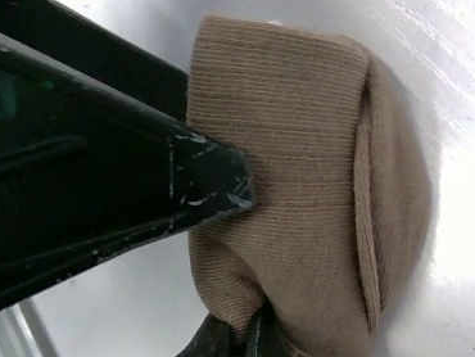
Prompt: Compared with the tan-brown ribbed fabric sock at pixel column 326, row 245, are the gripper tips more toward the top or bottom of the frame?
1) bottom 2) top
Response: 1) bottom

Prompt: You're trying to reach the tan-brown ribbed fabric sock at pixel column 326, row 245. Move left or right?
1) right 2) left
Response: 1) right

